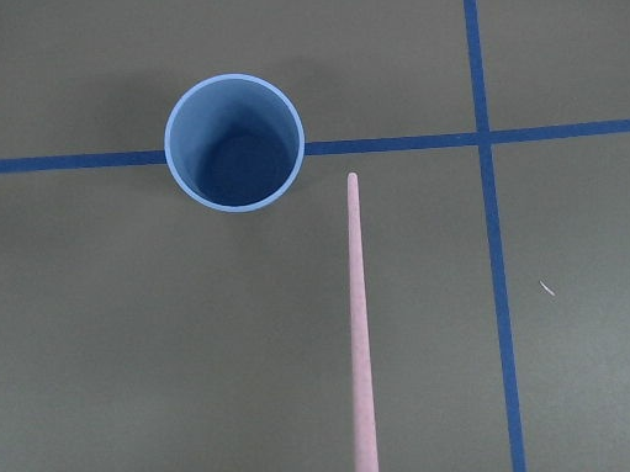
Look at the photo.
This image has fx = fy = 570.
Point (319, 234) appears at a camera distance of 428mm.
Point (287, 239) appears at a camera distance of 427mm.
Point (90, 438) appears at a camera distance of 415mm.
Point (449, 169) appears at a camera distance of 435mm.
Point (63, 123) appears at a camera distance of 421mm.
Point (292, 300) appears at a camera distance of 426mm.
